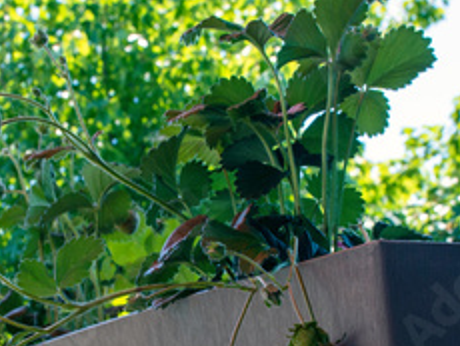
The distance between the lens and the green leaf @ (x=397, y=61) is one hundred six centimetres.
